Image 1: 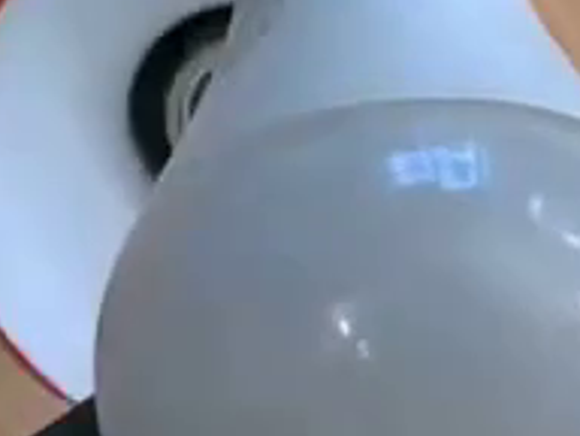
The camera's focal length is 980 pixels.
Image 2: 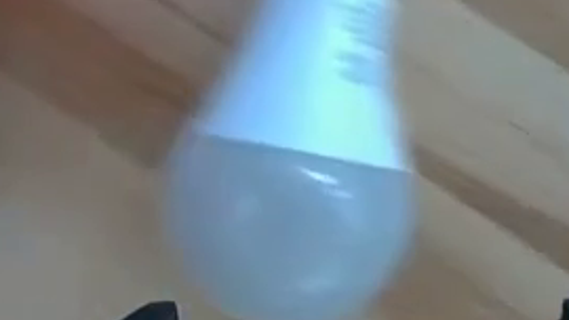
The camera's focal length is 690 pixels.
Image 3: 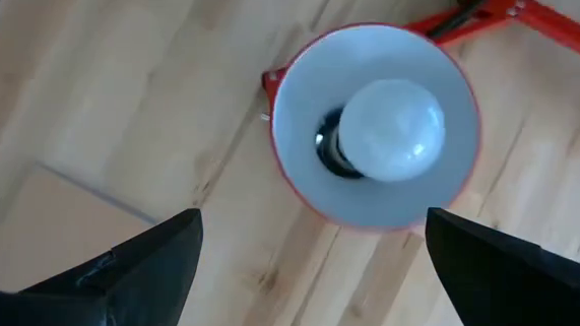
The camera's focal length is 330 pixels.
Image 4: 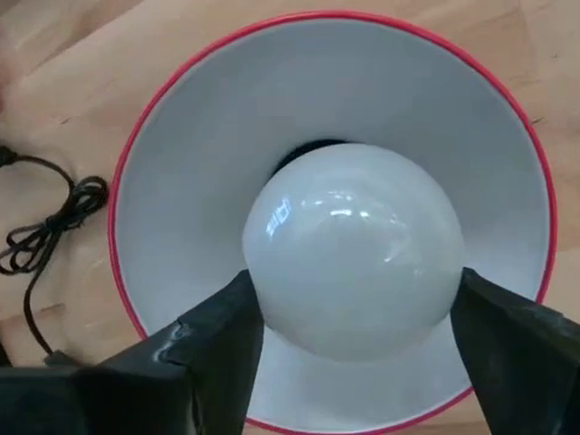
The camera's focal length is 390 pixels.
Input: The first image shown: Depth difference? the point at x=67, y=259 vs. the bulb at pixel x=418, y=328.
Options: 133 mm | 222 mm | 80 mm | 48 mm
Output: 133 mm
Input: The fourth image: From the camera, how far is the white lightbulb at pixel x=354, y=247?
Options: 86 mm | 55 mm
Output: 86 mm
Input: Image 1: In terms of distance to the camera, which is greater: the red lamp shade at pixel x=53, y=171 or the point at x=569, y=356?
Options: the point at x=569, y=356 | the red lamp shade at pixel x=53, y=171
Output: the red lamp shade at pixel x=53, y=171
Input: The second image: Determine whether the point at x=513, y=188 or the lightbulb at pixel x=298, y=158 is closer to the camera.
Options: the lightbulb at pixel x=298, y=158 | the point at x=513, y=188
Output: the lightbulb at pixel x=298, y=158
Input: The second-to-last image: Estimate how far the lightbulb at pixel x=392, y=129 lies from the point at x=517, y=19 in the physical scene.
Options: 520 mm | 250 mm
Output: 250 mm
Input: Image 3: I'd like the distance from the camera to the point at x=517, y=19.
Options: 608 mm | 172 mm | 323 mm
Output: 323 mm
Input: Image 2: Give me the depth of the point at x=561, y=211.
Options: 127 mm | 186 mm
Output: 186 mm
